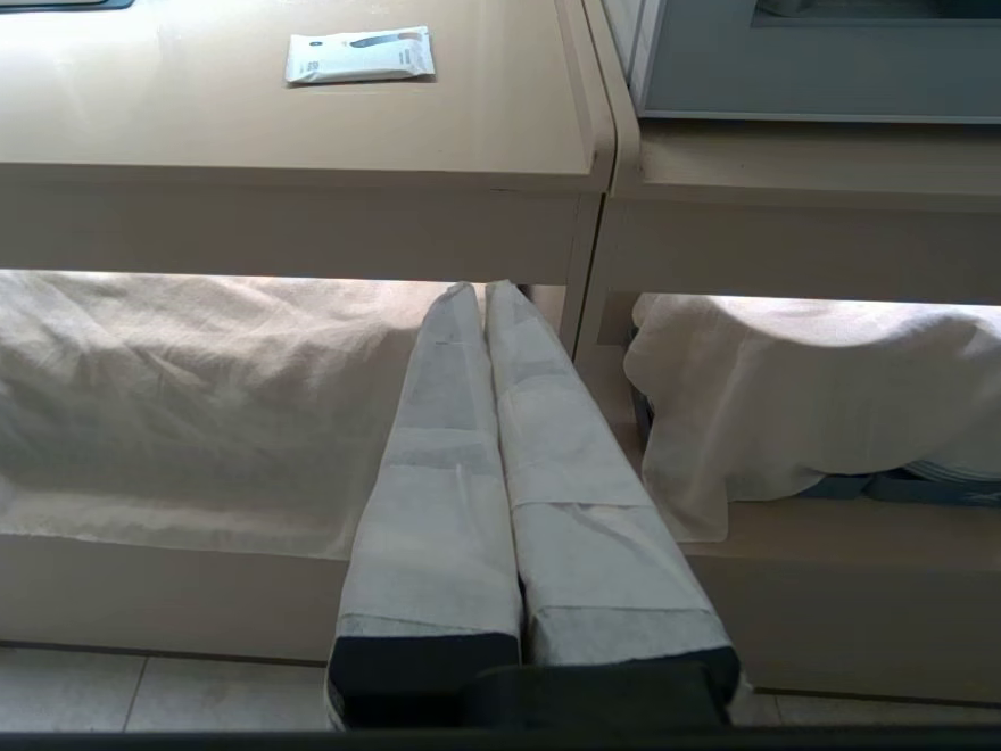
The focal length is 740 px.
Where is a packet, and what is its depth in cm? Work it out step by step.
Location: (358, 55)
Edge pixels: (288, 61), (430, 51)
Size in pixels = √((430 − 288)² + (61 − 51)²) = 142 px
Actual size ≈ 11.9 cm
Depth = focal length × actual size ÷ size in pixels = 740 × 11.9 ÷ 142 = 62.0 cm
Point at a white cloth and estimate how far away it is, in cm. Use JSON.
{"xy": [799, 388], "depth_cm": 76.8}
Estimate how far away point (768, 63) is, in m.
0.494
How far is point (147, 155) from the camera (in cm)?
51.7
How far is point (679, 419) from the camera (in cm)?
85.6
